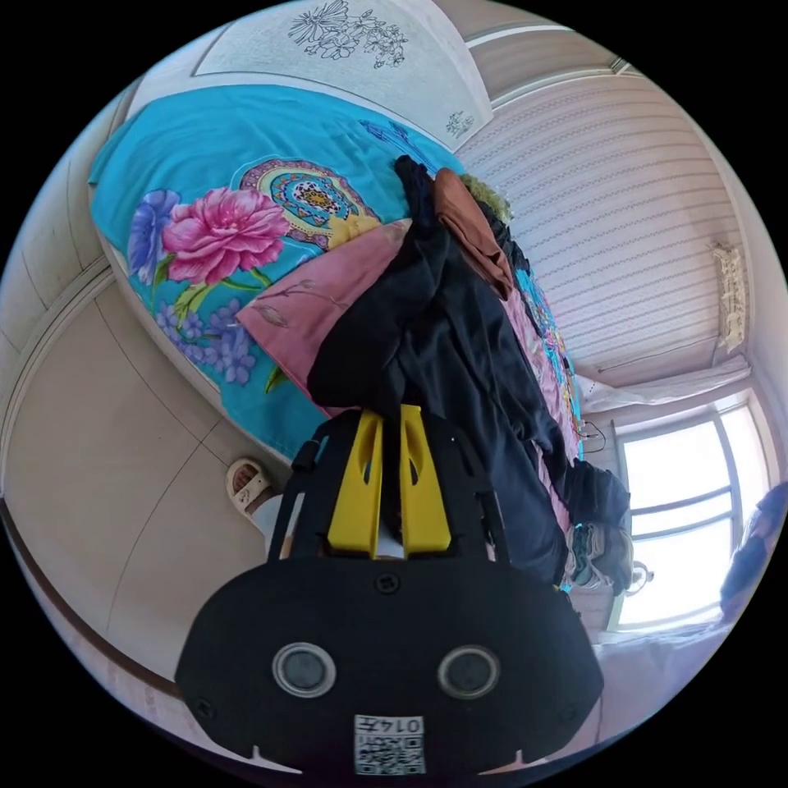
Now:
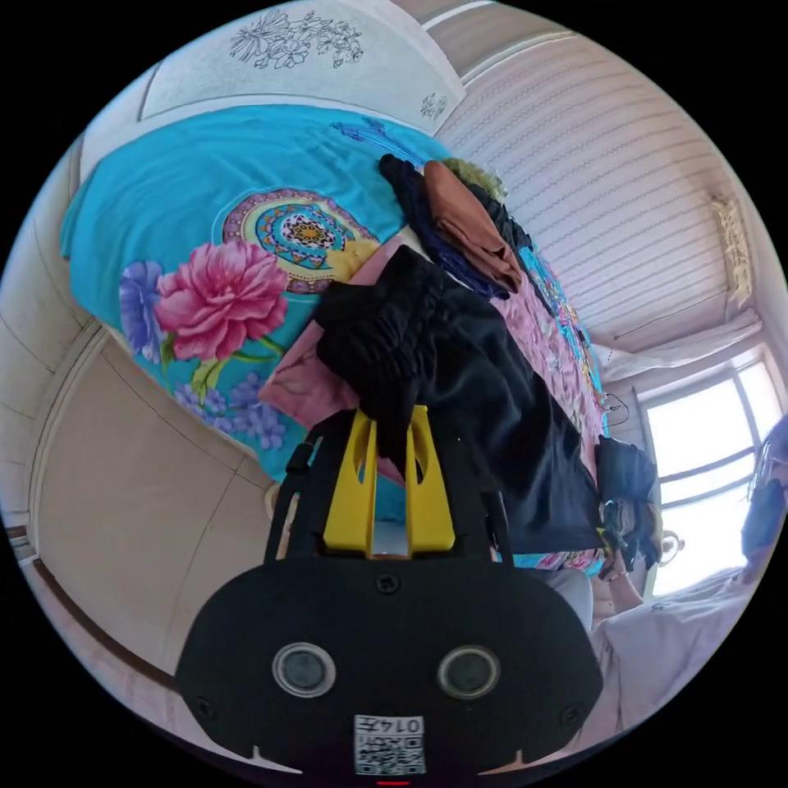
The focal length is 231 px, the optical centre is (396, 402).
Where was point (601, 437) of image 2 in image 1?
[576, 461]
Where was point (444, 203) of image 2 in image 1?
[448, 203]
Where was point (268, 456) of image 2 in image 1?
[229, 391]
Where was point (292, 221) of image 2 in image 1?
[305, 186]
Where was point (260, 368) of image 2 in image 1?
[243, 296]
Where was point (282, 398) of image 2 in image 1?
[258, 325]
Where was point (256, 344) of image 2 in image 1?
[245, 274]
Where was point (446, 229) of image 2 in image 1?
[446, 224]
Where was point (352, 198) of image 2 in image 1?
[363, 182]
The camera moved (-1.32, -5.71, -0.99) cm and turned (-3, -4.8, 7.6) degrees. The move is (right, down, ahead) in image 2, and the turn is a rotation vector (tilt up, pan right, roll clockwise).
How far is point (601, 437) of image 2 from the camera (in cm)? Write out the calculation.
Match in image 1: (576, 461)
Lens distortion: too large to triangulate
Estimated depth ≈ 90.3 cm
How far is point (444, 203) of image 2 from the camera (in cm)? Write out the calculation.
Match in image 1: (448, 203)
Lens distortion: too large to triangulate
Estimated depth ≈ 33.7 cm
